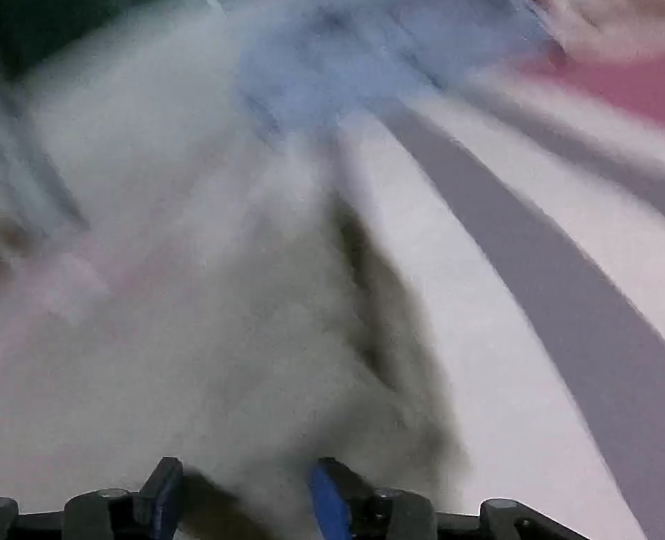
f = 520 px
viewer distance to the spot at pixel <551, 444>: 15.2cm
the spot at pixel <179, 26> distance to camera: 159.4cm
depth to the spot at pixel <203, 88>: 166.1cm
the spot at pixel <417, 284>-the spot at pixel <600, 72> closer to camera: the spot at pixel <417, 284>
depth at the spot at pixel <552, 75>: 65.3cm
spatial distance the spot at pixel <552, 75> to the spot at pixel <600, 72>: 7.7cm
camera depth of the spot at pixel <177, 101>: 167.0cm
